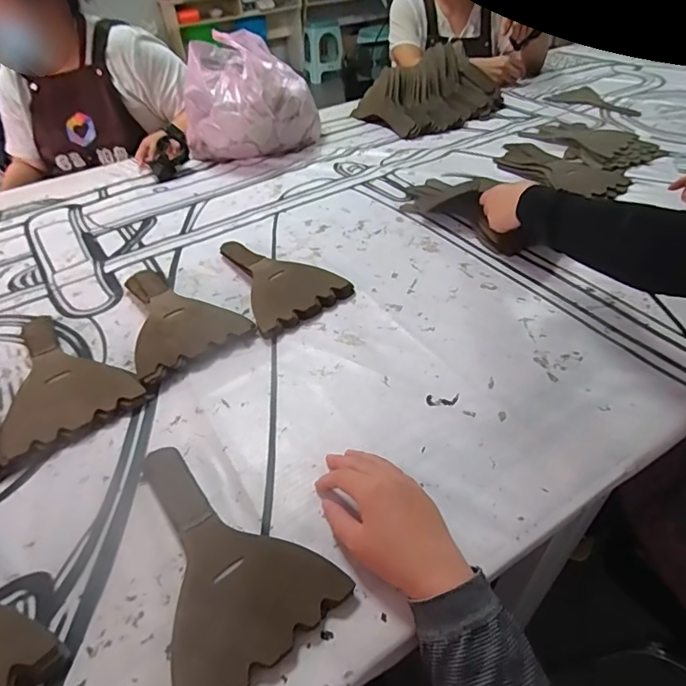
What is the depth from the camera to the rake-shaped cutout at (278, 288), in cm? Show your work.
Edge pixels: (234, 241), (279, 330)
Physical span across the line of sight ≈ 15.3 cm
Span in the image = √((279 − 234)² + (330 − 241)²) = 100 px
Focal length ≈ 480 px
Distance from the camera = focal length × physical span ÷ span in the image = 480 × 15.3 ÷ 100 = 73.4 cm
